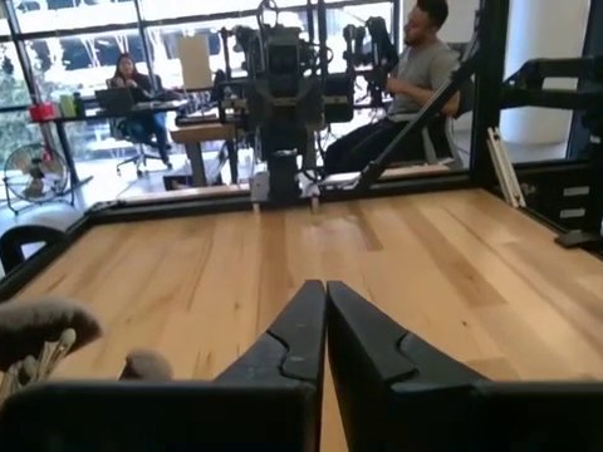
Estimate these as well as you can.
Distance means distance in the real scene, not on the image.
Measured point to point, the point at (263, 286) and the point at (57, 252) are 0.365 m apart.
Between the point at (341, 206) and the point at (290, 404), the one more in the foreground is the point at (290, 404).
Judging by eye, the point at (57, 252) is 0.623 m from the camera.
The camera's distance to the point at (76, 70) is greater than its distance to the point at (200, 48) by 1.625 m.
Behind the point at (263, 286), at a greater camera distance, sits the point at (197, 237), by 0.159 m.
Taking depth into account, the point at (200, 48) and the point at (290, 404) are 2.231 m apart.
